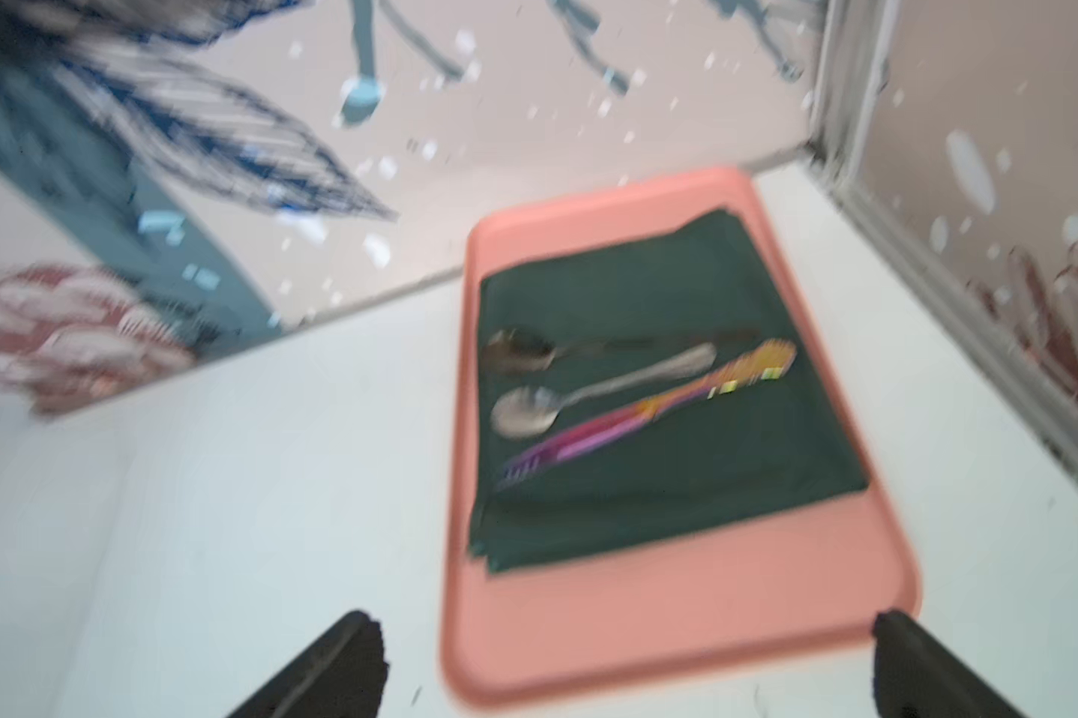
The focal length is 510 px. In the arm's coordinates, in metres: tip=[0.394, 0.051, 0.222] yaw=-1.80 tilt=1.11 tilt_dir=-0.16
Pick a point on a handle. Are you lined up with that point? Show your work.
Handle: at (699, 357)
Where the gripper would land if lowered vertically: (671, 711)
Error right in the picture: about 0.034 m
Error up in the picture: about 0.203 m
Picture right, in the arm's axes = (cos(yaw), sin(yaw)) = (cos(-1.80), sin(-1.80)) = (-0.227, -0.974)
Picture up, in the arm's axes = (-sin(yaw), cos(yaw)) = (0.974, -0.227)
Move = error right * picture right + error up * picture up = 0.034 * (-0.227, -0.974) + 0.203 * (0.974, -0.227) = (0.190, -0.079) m
Goal = tip + move = (0.394, 0.051) + (0.190, -0.079) = (0.584, -0.028) m
Length of the move = sqrt(0.190^2 + (-0.079)^2) = 0.206 m
Lined up (within 0.02 m)? 0.206 >= 0.02, so no
